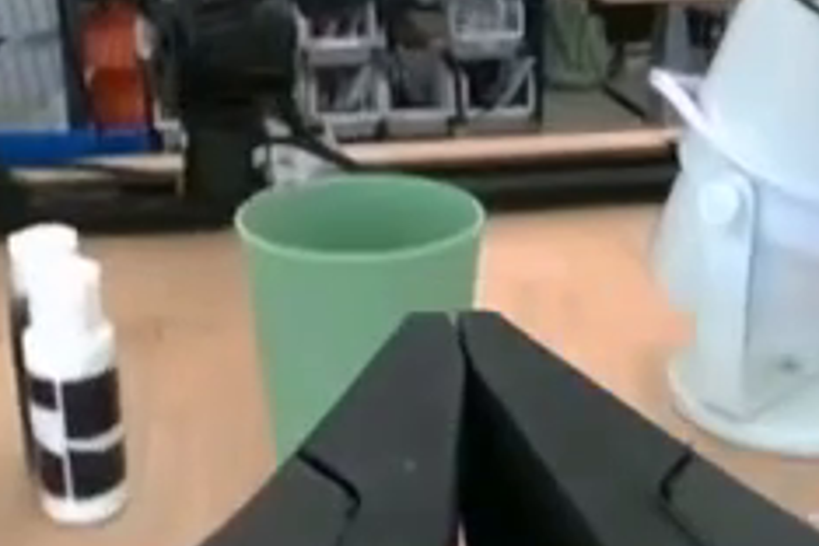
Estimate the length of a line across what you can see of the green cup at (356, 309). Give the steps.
Real size ≈ 7.4 cm
Endpoints: (257, 327), (474, 289)
Size in the image = √((474 − 257)² + (327 − 289)²) = 220 px
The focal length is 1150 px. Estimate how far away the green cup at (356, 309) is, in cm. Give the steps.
Depth = focal length × real size / size in the image = 1150 × 7.4 / 220 = 38.7 cm
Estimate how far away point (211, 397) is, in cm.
53.1
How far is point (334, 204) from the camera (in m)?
0.431
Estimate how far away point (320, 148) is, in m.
0.775
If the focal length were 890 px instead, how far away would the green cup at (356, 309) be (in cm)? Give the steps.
Depth = focal length × real size / size in the image = 890 × 7.4 / 220 = 29.9 cm
